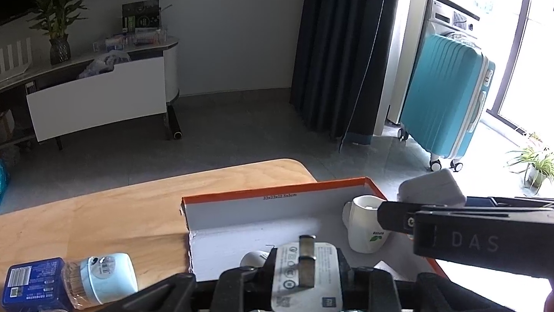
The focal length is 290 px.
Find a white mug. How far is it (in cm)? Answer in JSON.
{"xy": [367, 226], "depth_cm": 28.7}
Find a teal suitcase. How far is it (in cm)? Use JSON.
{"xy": [445, 97], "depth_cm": 111.8}
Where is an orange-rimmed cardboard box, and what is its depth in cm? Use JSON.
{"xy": [269, 197], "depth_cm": 31.5}
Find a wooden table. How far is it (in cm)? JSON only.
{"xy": [115, 212], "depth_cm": 30.7}
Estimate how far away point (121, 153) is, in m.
1.047
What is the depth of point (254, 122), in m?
1.402
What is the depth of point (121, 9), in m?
0.931
